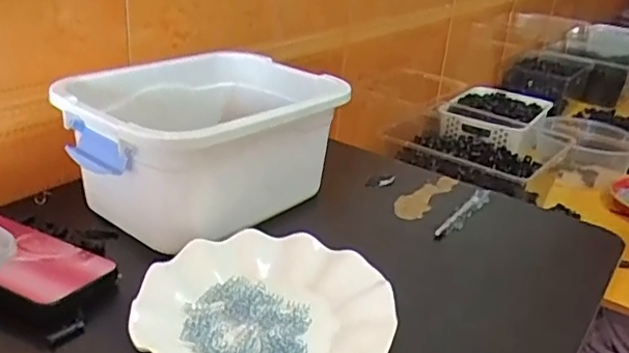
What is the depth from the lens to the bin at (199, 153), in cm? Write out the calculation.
Edges: (64, 149), (350, 99)
Physical size across the line of sight ≈ 28.8 cm
Size in the image = √((350 − 64)² + (149 − 99)²) = 290 px
Focal length ≈ 600 px
Distance from the camera = focal length × physical size / size in the image = 600 × 28.8 / 290 = 59.6 cm
